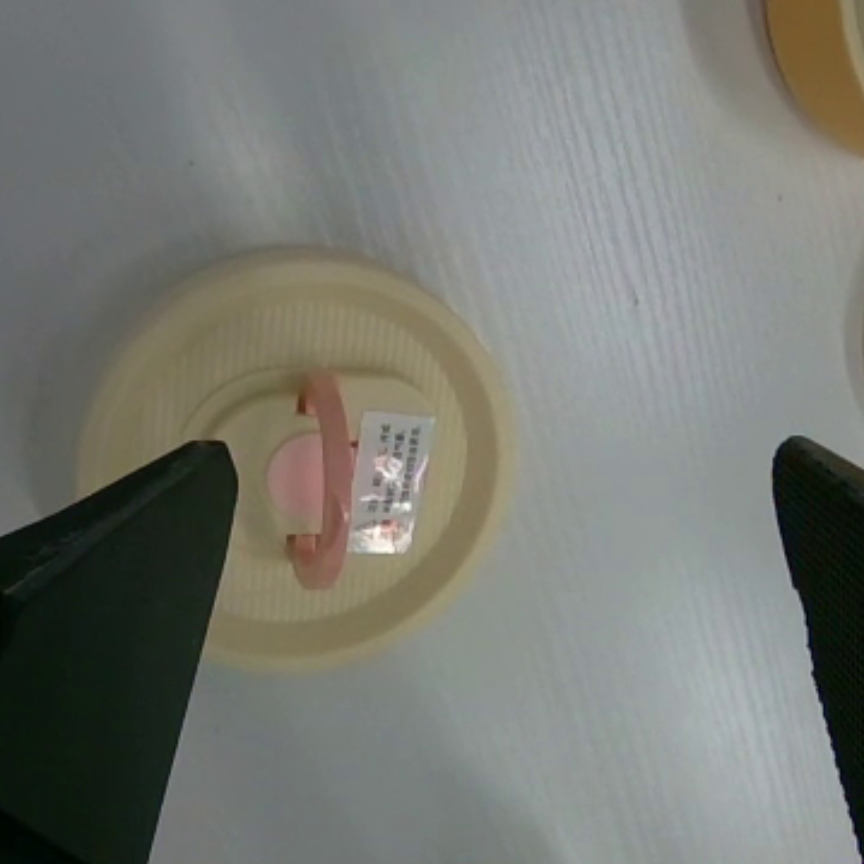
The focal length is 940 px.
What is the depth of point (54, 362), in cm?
23.4
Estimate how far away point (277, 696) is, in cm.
27.5
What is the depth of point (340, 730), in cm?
28.5
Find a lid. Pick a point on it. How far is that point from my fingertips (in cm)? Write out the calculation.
Where the fingertips would meet: at (494, 464), depth ≈ 14.9 cm
Lid: at (275, 354), depth ≈ 24.0 cm
Ahead = object depth − fingertip depth = 24.0 − 14.9 = 9.1 cm
Right of the fingertips ≈ -5.5 cm
Down from the fingertips ≈ -1.6 cm
Distance = √(ahead² + right² + down²) = √(9.1² + (-5.5)² + (-1.6)²) = 10.8 cm
